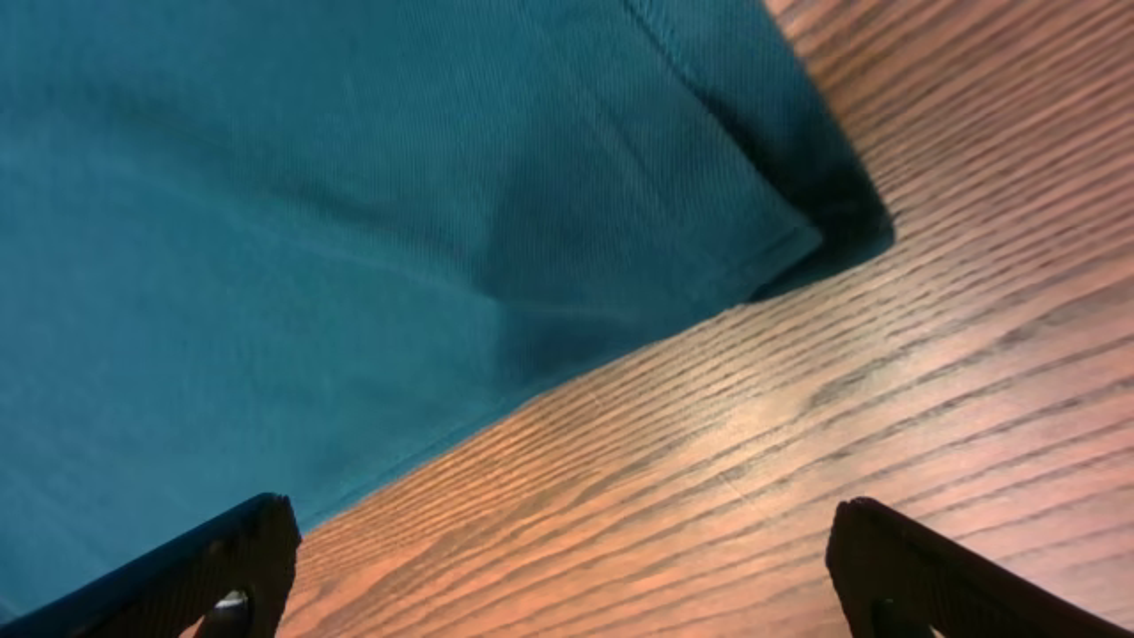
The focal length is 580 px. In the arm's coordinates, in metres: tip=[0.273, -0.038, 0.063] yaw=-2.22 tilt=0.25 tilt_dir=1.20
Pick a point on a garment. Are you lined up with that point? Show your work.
Garment: pixel (367, 210)
Spot straight below the gripper: (624, 324)
Gap right in the image ≈ -0.074 m
Gap up in the image ≈ 0.025 m
Image right, in the arm's axes = (cos(yaw), sin(yaw)) = (cos(-2.22), sin(-2.22)) = (-0.605, -0.797)
Image up, in the arm's axes = (-sin(yaw), cos(yaw)) = (0.797, -0.605)
Move = gap right * image right + gap up * image up = -0.074 * (-0.605, -0.797) + 0.025 * (0.797, -0.605) = (0.065, 0.044) m
New position = tip + move = (0.273, -0.038) + (0.065, 0.044) = (0.338, 0.006) m
Distance to move = sqrt(0.065^2 + 0.044^2) = 0.078 m
Lined up (within 0.02 m)? 0.078 >= 0.02, so no
